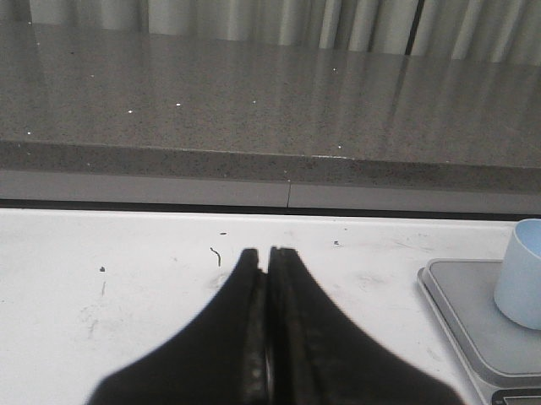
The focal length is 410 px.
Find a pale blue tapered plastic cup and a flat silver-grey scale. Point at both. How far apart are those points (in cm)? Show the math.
Pale blue tapered plastic cup: at (523, 272), depth ≈ 36.5 cm
Flat silver-grey scale: at (473, 324), depth ≈ 38.8 cm
Difference across the image ≈ 6.3 cm
Depth difference = 38.8 - 36.5 = 2.3 cm
Straight-line distance = √(difference across the image² + depth difference²) = √(6.3² + 2.3²) = 6.7 cm
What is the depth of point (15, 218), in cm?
51.6
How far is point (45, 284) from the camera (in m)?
0.430
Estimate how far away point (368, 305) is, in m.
0.446
